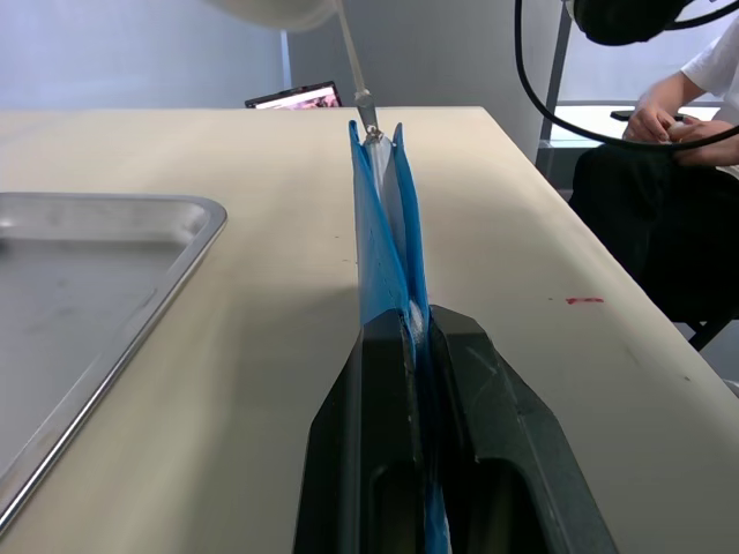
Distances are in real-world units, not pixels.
The distance from the spot at pixel (169, 510) to the spot at pixel (621, 179) is 92 cm.
Measured from the camera, the spot at pixel (621, 179) is 85 cm away.
The spot at pixel (502, 396) lies at roughly 7 cm from the camera.
The spot at pixel (416, 268) and the spot at pixel (502, 396) sit about 4 cm from each other.
The spot at pixel (280, 236) has a depth from the camera of 31 cm.
The spot at pixel (169, 510) lies at roughly 15 cm from the camera.
